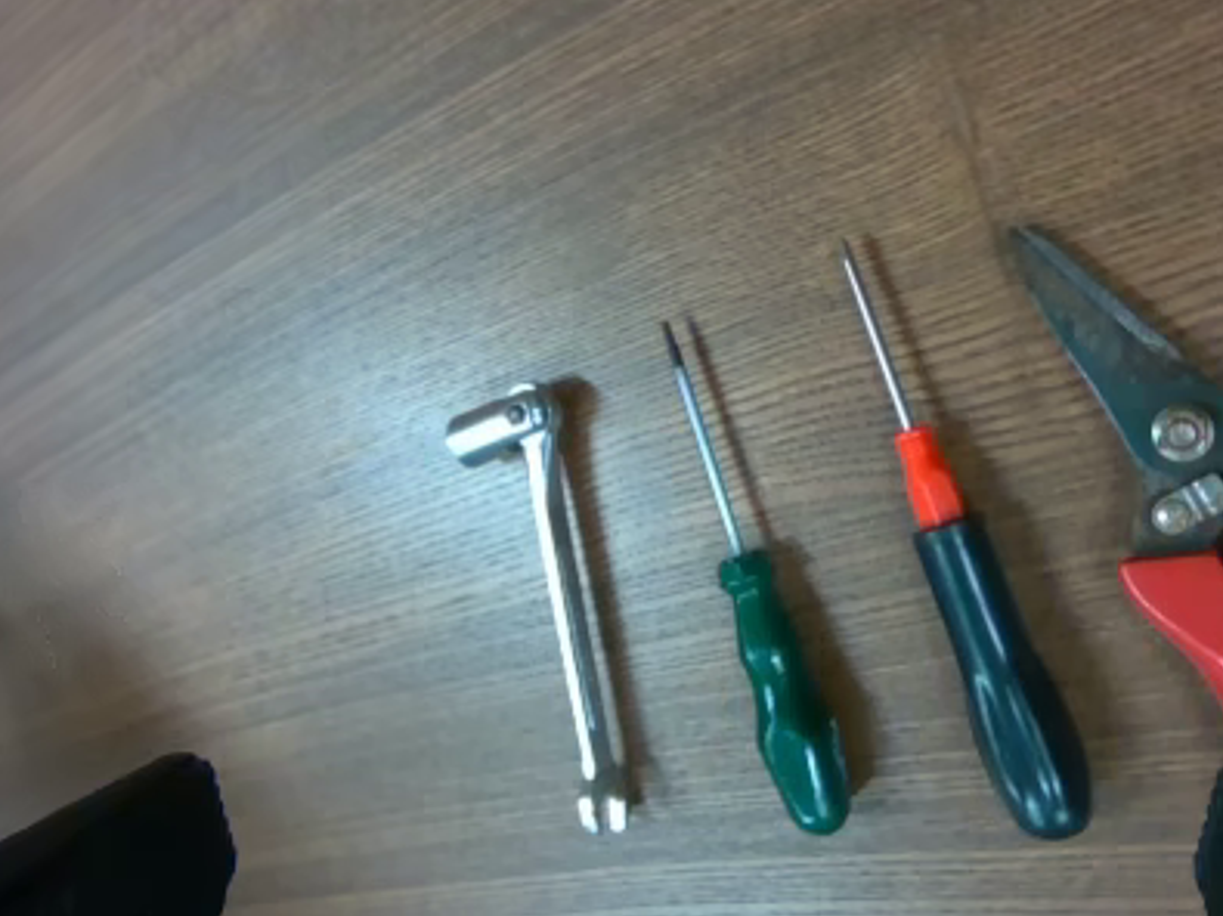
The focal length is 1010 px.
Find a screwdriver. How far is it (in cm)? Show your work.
Location: (800, 744)
Opposite edges: (663, 333), (828, 829)
Size in the image = sqrt((828 - 663)^2 + (829 - 333)^2) = 523 px
True size: about 13.6 cm
Distance = focal length * true size / size in the image = 1010 * 13.6 / 523 = 26.3 cm
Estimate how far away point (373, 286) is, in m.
0.320
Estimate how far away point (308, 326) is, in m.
0.333
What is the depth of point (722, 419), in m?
0.271
